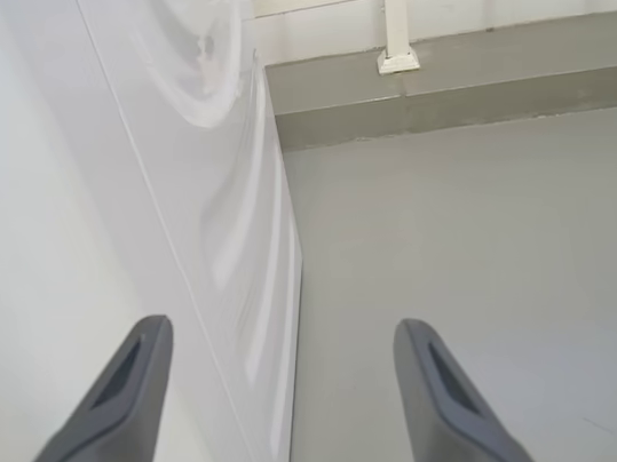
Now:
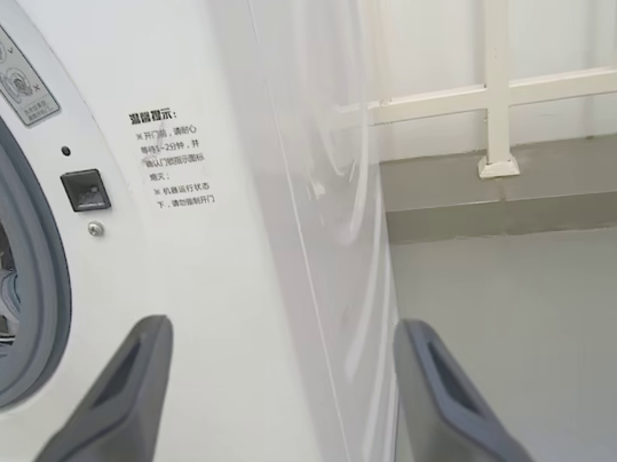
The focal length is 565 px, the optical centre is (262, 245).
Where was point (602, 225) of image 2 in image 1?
[502, 119]
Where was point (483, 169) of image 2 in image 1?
[382, 64]
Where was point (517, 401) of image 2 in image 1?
[420, 301]
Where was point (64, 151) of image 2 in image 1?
out of view
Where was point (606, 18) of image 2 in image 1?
out of view
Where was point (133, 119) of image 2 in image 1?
out of view
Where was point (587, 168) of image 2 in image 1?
[487, 60]
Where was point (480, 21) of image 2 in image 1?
out of view
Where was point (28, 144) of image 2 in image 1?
out of view
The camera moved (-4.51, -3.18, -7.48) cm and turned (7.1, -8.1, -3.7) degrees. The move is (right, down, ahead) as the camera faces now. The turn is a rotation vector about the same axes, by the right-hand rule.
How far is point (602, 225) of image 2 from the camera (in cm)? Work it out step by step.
Match in image 1: (502, 119)
Lens distortion: small
Without the rotation = (502, 119) rotated by (-7.1, 8.1, 3.7) degrees = (603, 203)
Parallax in y = 203 - 225 = -22 px
Pixels from centre = 203 - 245 = -42 px
Depth = (focal length × move down - pixels from centre × move ahead) / parallax = (565 × (-3.18) - (-42) × (-7.48)) / (-22) = (-1796.7 - 314.16) / (-22) = -2110.86 / (-22) = 95.9 cm
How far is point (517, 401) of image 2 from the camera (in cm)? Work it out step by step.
Match in image 1: (420, 301)
Lens distortion: small
Without the rotation = (420, 301) rotated by (-7.1, 8.1, 3.7) degrees = (508, 392)
Parallax in x = 508 - 517 = -9 px, too small to triangulate
Depth by eye ≈ 68.8 cm
